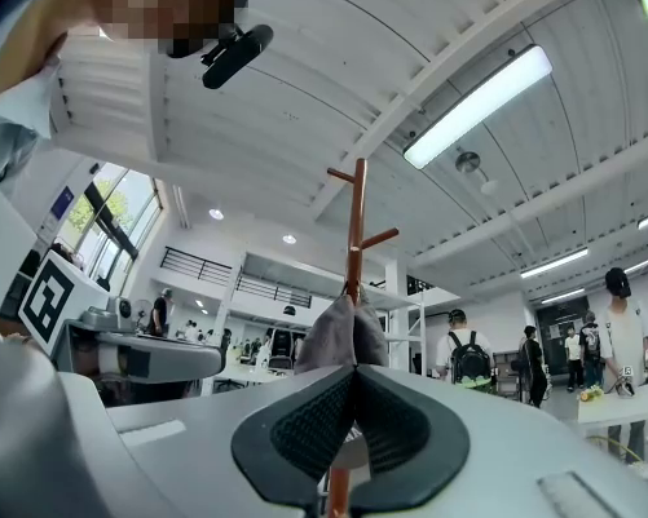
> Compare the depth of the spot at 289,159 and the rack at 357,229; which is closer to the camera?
The rack at 357,229, I think.
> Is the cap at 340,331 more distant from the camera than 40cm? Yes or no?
No.
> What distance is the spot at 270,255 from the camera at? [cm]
156.4cm or so.
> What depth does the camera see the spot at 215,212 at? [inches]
265.2in, roughly.
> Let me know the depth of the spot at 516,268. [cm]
Roughly 286.0cm from the viewpoint.
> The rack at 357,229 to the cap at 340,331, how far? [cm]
Somewhere around 24.3cm.
